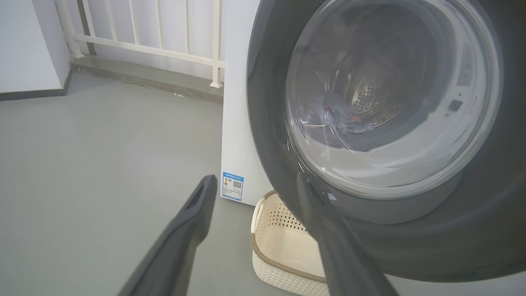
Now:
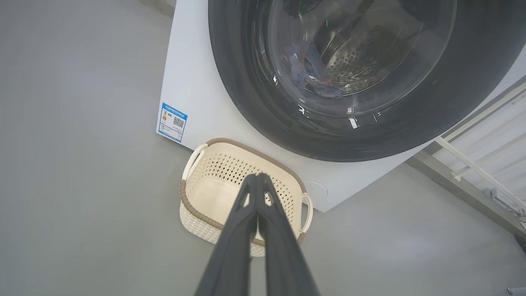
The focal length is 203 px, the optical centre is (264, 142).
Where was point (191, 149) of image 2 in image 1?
[252, 205]
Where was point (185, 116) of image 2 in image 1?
[241, 179]
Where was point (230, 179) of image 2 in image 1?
[289, 225]
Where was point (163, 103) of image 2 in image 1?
[223, 172]
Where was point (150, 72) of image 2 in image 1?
[205, 147]
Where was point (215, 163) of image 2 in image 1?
[273, 212]
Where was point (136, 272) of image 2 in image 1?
out of view
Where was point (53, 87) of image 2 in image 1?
[140, 177]
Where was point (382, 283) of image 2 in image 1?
out of view
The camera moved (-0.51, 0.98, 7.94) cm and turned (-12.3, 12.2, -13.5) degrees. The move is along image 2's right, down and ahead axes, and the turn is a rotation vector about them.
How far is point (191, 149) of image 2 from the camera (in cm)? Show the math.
Match in image 1: (252, 205)
Lens distortion: small
Corrected for the turn = (252, 205) rotated by (12.3, -12.2, 13.5) degrees = (199, 152)
Parallax in x = 199 − 191 = 8 px, too small to triangulate
Estimated depth ≈ 61.6 cm
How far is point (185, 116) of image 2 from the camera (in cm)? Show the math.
Match in image 1: (241, 179)
Lens distortion: small
Corrected for the turn = (241, 179) rotated by (12.3, -12.2, 13.5) degrees = (193, 124)
Parallax in x = 193 − 185 = 8 px, too small to triangulate
Estimated depth ≈ 51.6 cm
